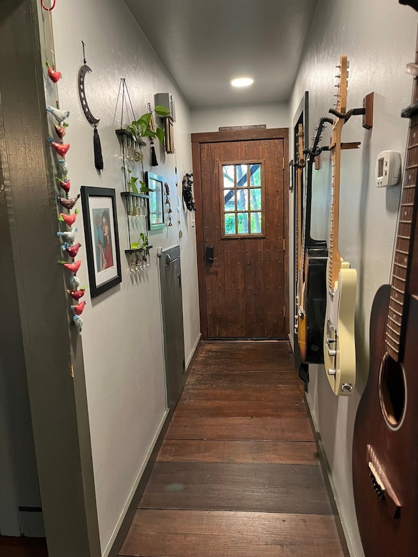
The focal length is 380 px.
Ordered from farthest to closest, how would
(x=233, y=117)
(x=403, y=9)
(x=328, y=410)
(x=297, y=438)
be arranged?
(x=233, y=117) → (x=297, y=438) → (x=328, y=410) → (x=403, y=9)

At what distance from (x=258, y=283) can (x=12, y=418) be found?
9.43 feet

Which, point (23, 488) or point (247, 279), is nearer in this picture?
point (23, 488)

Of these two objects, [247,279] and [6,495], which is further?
[247,279]

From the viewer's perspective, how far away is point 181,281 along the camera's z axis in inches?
125

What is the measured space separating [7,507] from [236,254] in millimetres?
2922

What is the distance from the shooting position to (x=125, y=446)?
1.75 m

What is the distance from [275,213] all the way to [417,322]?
3.31 metres

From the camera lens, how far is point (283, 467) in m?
2.10

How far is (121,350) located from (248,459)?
3.46 ft

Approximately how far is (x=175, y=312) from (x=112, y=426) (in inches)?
51.1

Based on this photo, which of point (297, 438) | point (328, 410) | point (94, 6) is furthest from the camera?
point (297, 438)

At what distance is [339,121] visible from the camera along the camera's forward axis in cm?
128

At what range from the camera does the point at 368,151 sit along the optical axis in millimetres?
1206

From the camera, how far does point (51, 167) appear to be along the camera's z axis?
115 centimetres

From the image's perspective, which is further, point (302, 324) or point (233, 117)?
point (233, 117)

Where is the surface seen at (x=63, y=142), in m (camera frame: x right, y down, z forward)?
(-0.45, -0.42, 1.19)

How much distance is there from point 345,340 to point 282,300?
2.85m

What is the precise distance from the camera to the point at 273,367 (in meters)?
3.41

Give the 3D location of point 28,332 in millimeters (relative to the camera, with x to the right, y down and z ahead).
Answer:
(-590, 177, 1251)

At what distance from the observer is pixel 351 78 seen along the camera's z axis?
4.43 feet

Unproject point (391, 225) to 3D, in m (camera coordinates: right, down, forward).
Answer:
(0.48, -0.14, 1.01)

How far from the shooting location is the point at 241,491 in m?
1.94
